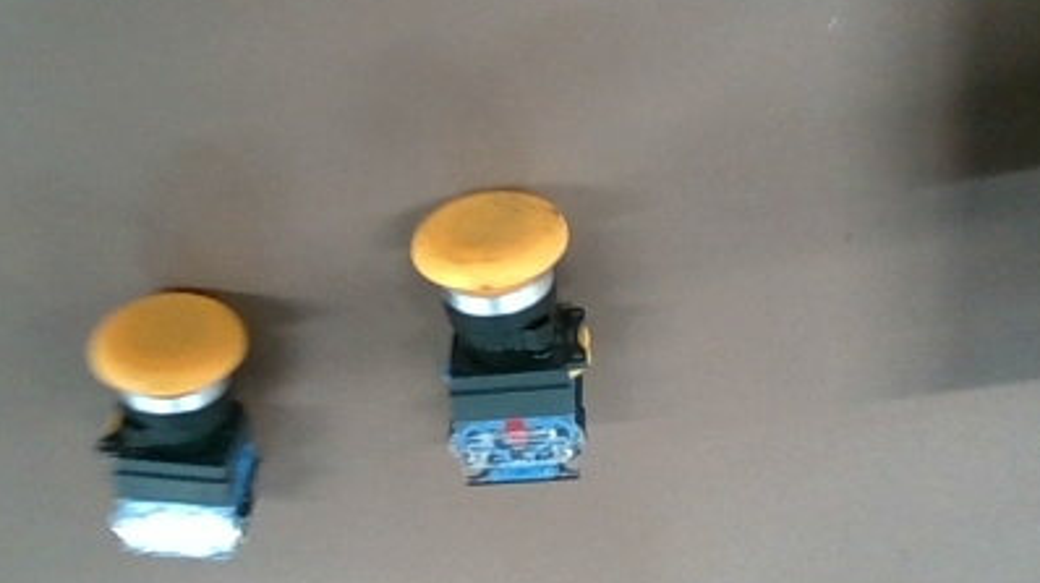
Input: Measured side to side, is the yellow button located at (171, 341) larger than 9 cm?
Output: no
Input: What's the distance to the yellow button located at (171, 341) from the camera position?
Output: approx. 267 mm
